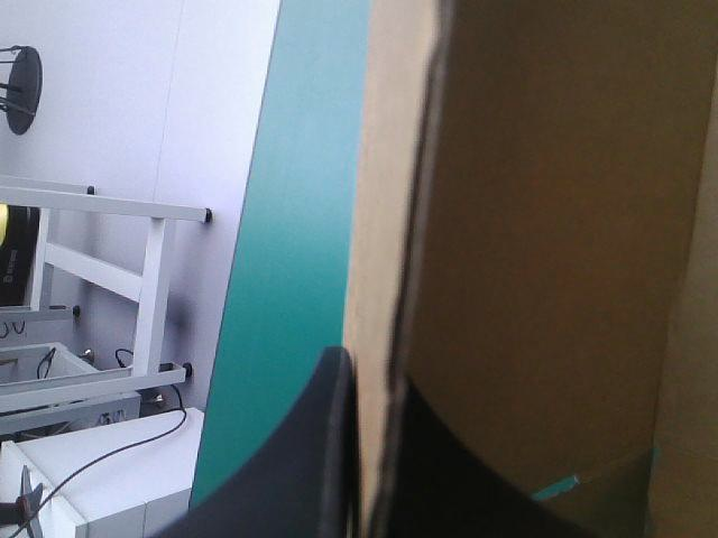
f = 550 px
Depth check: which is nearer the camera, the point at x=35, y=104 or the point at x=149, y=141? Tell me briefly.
The point at x=149, y=141, I think.

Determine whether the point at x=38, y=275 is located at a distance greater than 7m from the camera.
no

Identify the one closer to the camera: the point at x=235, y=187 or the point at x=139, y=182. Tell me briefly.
Going with the point at x=235, y=187.

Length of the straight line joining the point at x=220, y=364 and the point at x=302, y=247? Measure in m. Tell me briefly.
Looks like 0.14m.

